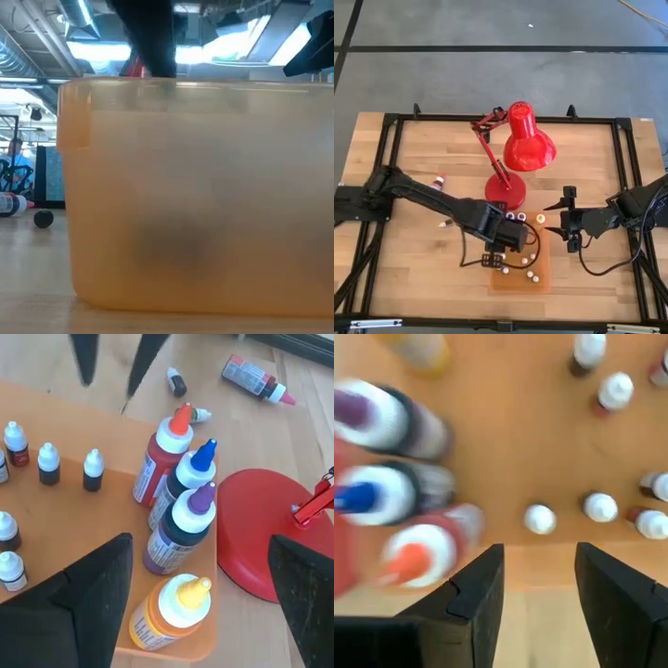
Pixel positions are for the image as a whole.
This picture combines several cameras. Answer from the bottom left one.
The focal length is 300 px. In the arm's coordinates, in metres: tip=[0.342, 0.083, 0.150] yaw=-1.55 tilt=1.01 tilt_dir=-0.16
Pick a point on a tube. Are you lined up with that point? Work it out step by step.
Tube: at (251, 374)
Going straight down, the gripper lands at: (144, 620)
Gap right in the image ~ 0.144 m
Gap up in the image ~ 0.359 m
Image right, in the arm's axes = (cos(yaw), sin(yaw)) = (cos(-1.55), sin(-1.55)) = (0.021, -1.000)
Image up, in the arm's axes = (-sin(yaw), cos(yaw)) = (1.000, 0.021)
Move = gap right * image right + gap up * image up = 0.144 * (0.021, -1.000) + 0.359 * (1.000, 0.021) = (0.362, -0.136) m
Goal = tip + move = (0.342, 0.083) + (0.362, -0.136) = (0.704, -0.053) m
Distance to move = sqrt(0.362**2 + (-0.136)**2) = 0.387 m
Lined up (within 0.02 m)? 0.387 >= 0.02, so no
